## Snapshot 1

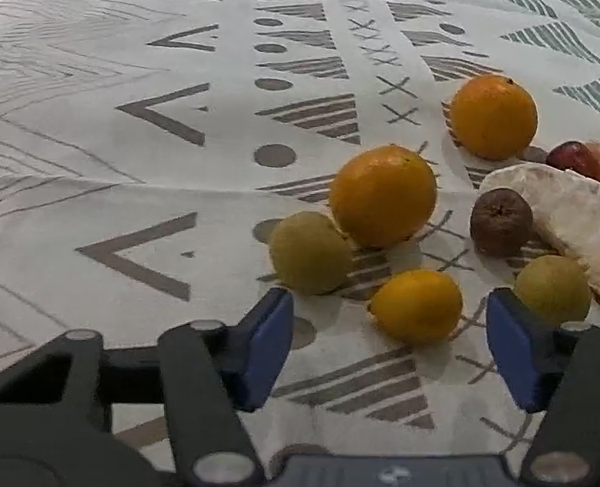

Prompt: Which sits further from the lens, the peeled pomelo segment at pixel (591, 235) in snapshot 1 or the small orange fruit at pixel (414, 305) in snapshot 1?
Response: the peeled pomelo segment

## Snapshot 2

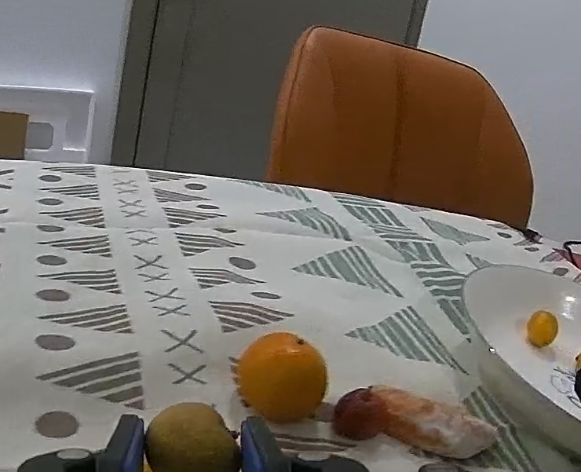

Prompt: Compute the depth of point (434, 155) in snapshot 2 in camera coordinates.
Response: approx. 907 mm

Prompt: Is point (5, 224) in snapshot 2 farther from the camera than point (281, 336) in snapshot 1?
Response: yes

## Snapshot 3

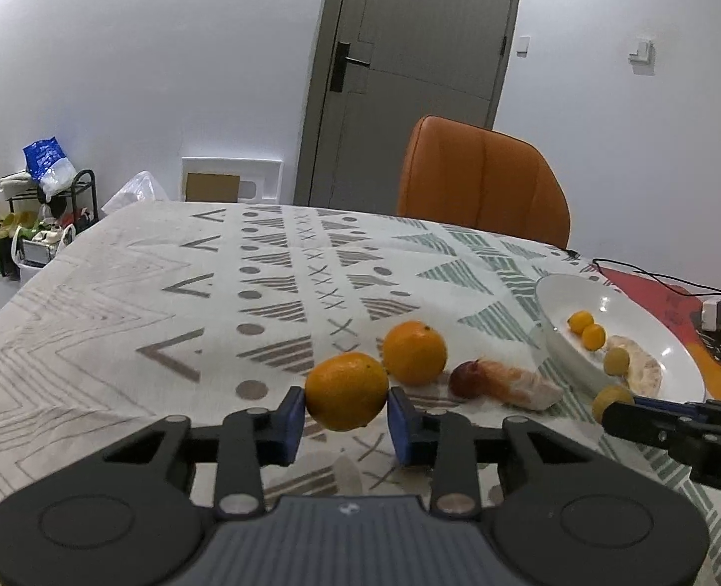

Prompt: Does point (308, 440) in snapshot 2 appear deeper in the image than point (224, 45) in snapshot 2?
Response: no

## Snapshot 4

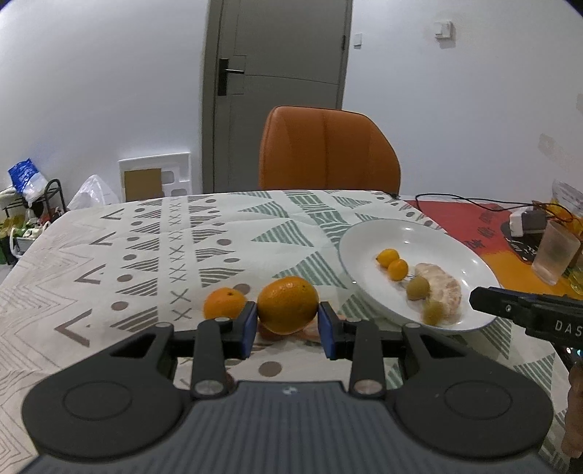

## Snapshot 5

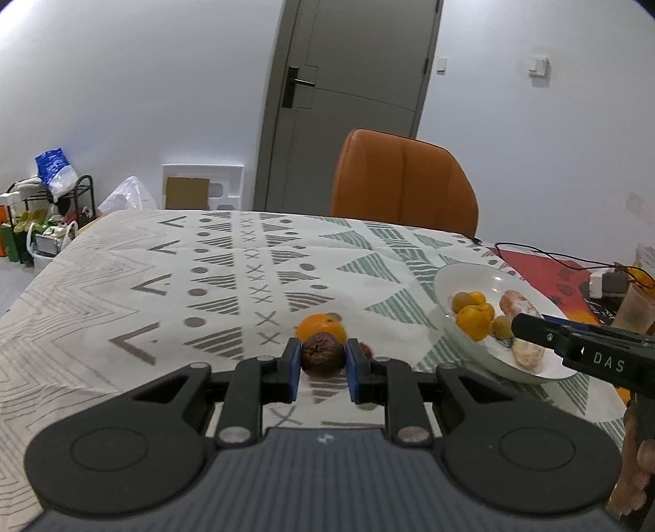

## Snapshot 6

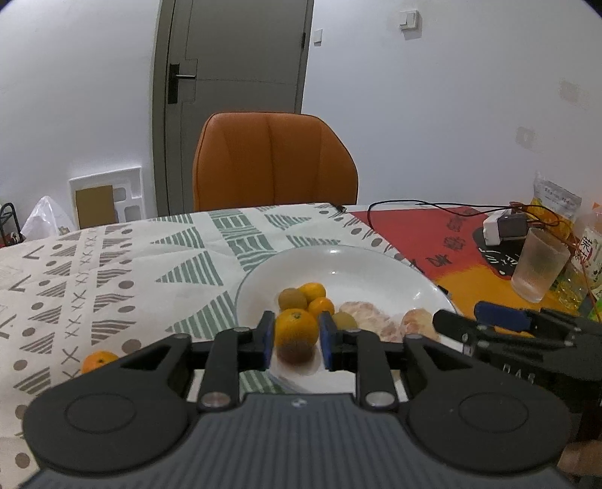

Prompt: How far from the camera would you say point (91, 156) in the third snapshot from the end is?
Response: approx. 1285 mm

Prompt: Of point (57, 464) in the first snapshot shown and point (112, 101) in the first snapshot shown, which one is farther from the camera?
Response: point (112, 101) in the first snapshot shown

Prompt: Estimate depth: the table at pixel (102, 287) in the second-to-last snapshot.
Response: approx. 256 mm

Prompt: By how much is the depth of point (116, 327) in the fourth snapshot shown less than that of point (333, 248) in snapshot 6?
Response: 114 mm

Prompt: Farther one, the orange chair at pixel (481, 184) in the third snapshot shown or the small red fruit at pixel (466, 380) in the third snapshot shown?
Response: the orange chair

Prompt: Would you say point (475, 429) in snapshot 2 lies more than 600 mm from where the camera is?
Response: no

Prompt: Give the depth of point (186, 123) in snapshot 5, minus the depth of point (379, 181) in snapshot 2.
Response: 471 mm

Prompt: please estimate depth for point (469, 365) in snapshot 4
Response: approx. 59 mm

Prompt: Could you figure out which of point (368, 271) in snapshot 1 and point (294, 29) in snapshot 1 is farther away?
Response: point (294, 29) in snapshot 1

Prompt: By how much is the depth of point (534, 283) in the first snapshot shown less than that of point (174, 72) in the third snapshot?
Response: 1070 mm

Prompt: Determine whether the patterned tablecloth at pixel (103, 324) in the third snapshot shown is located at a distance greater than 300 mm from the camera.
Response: no

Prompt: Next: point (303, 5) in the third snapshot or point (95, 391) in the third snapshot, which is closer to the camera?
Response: point (95, 391) in the third snapshot

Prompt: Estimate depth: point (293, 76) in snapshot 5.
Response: approx. 1343 mm

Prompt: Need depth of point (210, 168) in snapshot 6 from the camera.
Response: approx. 591 mm

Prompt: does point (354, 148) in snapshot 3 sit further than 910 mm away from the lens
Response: yes

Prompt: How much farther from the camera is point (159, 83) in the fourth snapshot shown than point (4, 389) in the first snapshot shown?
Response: 1146 mm

